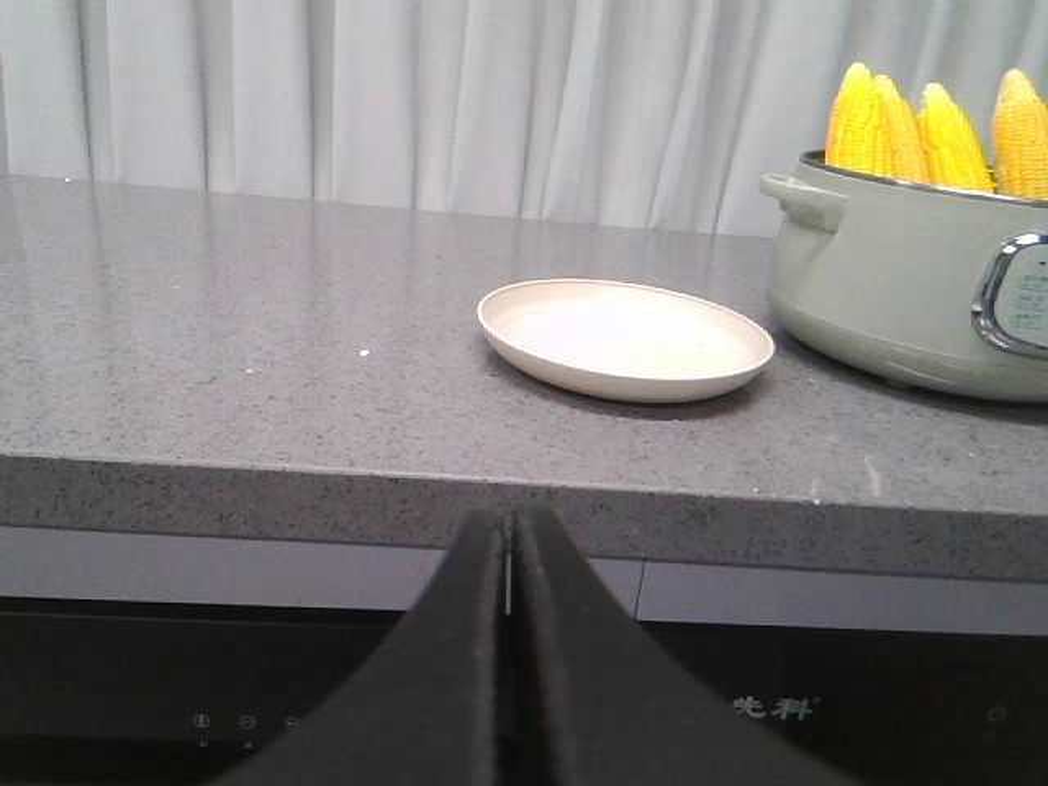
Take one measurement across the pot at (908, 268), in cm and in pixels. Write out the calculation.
Actual size ≈ 12.4 cm
Opposite edges: (884, 378), (927, 186)
Apparent size = √((927 - 884)² + (378 - 186)²) = 197 px
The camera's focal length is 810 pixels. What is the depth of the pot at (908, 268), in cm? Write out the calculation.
Depth = focal length · actual size / apparent size = 810 · 12.4 / 197 = 51.0 cm
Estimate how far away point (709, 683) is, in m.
0.460
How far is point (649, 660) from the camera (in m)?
0.078
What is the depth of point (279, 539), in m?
0.406
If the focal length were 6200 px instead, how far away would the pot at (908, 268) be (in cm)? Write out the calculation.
Depth = focal length · actual size / apparent size = 6200 · 12.4 / 197 = 390.3 cm
